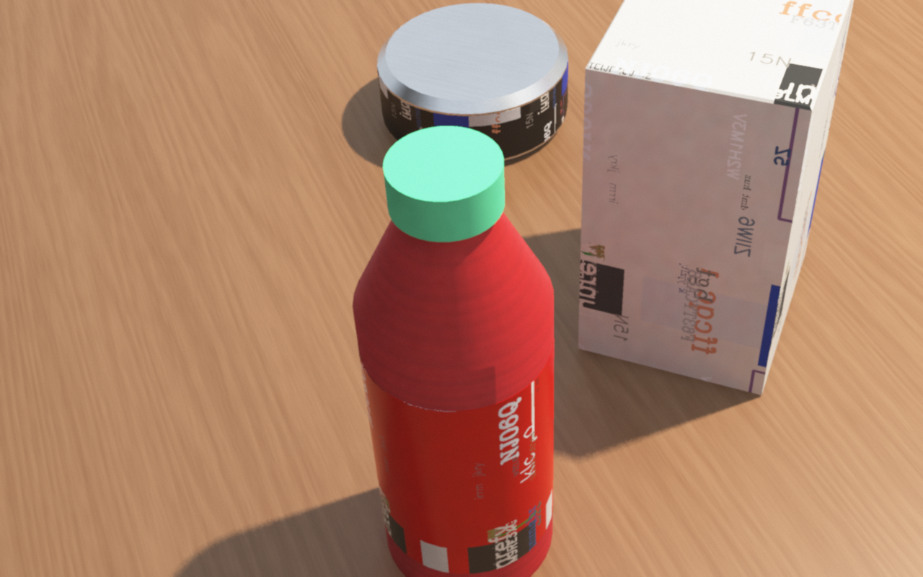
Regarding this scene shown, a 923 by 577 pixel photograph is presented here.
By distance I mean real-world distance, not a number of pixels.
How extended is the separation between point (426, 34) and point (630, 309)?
0.19m

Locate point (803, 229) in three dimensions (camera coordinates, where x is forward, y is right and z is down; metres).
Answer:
(0.462, 0.124, -0.021)

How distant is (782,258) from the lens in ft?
1.35

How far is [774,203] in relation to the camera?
15.65 inches

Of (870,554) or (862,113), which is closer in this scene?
(870,554)

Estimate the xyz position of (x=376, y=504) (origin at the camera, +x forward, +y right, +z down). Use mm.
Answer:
(431, -29, 73)

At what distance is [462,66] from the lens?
554 mm

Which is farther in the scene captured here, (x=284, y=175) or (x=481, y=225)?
(x=284, y=175)

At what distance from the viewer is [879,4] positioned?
0.64m

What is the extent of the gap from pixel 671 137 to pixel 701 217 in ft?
0.10

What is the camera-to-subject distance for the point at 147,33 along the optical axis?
65.1cm

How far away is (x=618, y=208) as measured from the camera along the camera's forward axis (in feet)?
1.39

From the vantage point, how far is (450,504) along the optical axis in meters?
0.37

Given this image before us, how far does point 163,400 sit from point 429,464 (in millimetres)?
152

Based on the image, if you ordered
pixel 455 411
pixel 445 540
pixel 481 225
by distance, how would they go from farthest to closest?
pixel 445 540, pixel 455 411, pixel 481 225

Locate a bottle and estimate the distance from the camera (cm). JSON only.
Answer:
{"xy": [458, 365], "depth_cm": 32.7}

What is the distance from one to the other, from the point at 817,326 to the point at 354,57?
10.60 inches

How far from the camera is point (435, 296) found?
32.2cm
